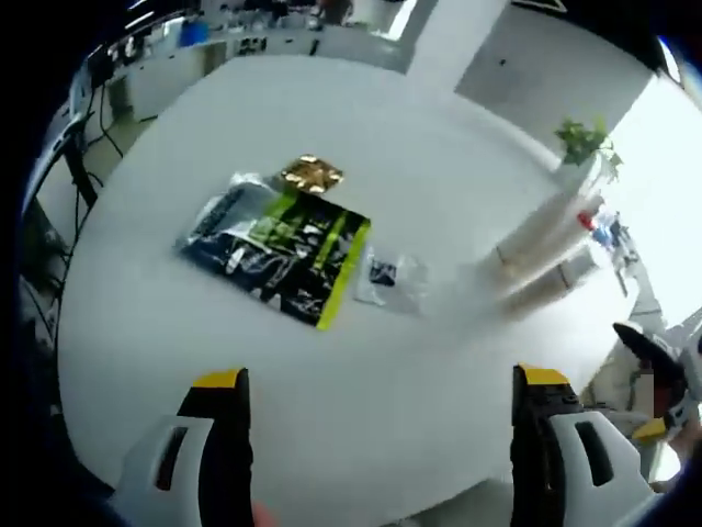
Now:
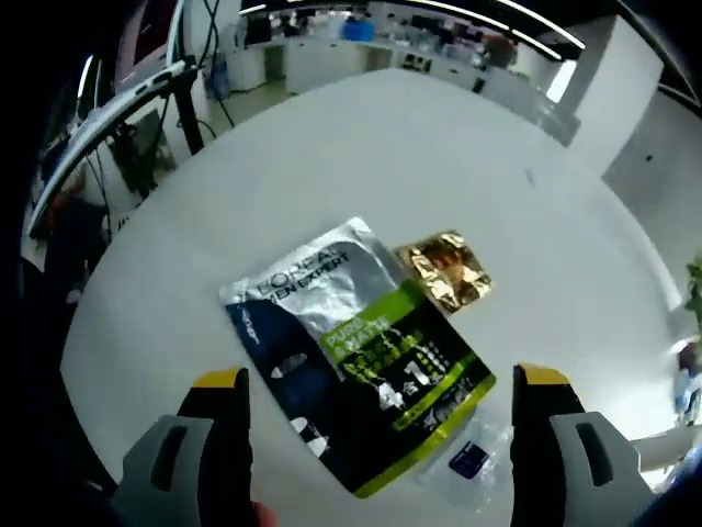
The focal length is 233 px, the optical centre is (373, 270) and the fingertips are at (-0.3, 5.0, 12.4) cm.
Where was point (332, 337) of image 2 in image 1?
[253, 232]
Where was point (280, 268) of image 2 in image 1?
[204, 214]
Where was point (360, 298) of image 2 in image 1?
[260, 208]
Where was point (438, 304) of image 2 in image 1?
[311, 193]
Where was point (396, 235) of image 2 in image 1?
[270, 168]
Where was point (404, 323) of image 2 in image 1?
[292, 210]
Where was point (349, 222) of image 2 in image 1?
[235, 173]
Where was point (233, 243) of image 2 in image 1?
[165, 217]
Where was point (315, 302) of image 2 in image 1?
[234, 221]
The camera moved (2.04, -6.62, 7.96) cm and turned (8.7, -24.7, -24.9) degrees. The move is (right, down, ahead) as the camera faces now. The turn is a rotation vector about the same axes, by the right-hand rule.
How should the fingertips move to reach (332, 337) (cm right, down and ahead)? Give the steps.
In image 1: (253, 232)
Lens distortion: too large to triangulate
Estimated depth ≈ 13.3 cm
Right of the camera ≈ -2.4 cm
Down from the camera ≈ 4.0 cm
Offset = (right, down, depth) - fingertips = (-2.4, 4.0, 13.3) - (-0.3, 5.0, 12.4) = (-2.1, -1.0, 0.9) cm
Between the fingers? maybe
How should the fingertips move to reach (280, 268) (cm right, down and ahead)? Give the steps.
In image 1: (204, 214)
Lens distortion: too large to triangulate
Estimated depth ≈ 15.2 cm
Right of the camera ≈ -6.4 cm
Down from the camera ≈ -0.1 cm
Offset = (right, down, depth) - fingertips = (-6.4, -0.1, 15.2) - (-0.3, 5.0, 12.4) = (-6.1, -5.1, 2.8) cm
Between the fingers? no
